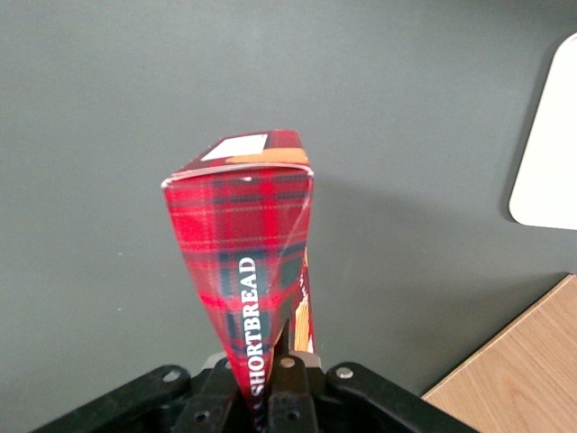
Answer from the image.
(1) Can you estimate how far the box @ 245,262 is from the spot at pixel 189,315, in mm?
Solution: About 576 millimeters.
(2) Can you estimate how far the spot at pixel 385,96 is from the spot at pixel 456,405, in mm?
Solution: About 509 millimeters.
(3) Can you estimate how far the spot at pixel 357,345 is from the spot at pixel 91,295, in mm?
Solution: About 491 millimeters.
(4) Can you estimate how far the spot at pixel 292,210 is from the spot at pixel 294,261, in mm?
Solution: About 18 millimeters.
(5) Of the box @ 245,262 and the spot at pixel 456,405, is the latter farther from the camera?
Solution: Yep.
(6) How far does the camera sit from the spot at pixel 385,96, in mm?
Solution: About 490 millimeters.
(7) How far off is the spot at pixel 189,315 from whoever took this picture, in mm?
Solution: About 632 millimeters.
(8) Say whether the spot at pixel 357,345 sits closer to the lens than the spot at pixel 294,261 does.
Solution: Nope.
